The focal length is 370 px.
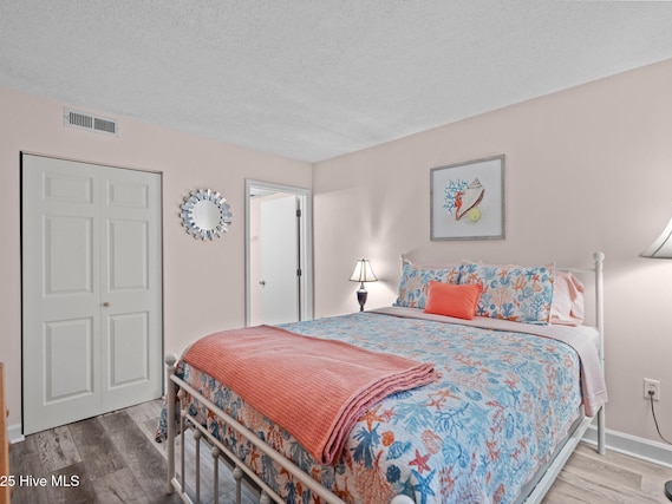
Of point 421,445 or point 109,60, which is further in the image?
point 109,60

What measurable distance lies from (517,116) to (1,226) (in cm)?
372

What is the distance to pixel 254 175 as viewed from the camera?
13.0 feet

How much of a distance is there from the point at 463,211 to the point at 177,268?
258 centimetres

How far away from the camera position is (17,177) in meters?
2.62

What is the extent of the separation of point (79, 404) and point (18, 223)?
54.5 inches

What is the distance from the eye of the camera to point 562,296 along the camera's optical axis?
92.8 inches

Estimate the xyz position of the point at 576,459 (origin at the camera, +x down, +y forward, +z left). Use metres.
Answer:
(1.26, 2.19, -1.47)

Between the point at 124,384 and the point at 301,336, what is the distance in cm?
202

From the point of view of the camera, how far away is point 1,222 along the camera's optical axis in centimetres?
256

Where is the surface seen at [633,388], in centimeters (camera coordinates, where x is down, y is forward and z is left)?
(86, 226, -188)

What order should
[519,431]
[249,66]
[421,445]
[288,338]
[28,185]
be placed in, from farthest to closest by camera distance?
[28,185]
[249,66]
[288,338]
[519,431]
[421,445]

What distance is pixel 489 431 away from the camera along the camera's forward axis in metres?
1.11

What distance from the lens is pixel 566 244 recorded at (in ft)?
8.26

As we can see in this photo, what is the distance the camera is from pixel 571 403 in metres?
1.74

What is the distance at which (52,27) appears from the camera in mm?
1913

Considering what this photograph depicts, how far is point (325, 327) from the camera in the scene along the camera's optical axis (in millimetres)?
2299

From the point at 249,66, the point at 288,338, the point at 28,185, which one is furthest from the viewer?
the point at 28,185

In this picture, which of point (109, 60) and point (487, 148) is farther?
point (487, 148)

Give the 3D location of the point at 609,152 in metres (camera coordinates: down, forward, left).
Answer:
(-0.64, 2.33, -1.78)

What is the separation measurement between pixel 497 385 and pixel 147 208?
9.96 ft

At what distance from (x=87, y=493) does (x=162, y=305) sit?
1572 mm

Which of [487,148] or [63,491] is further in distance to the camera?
[487,148]
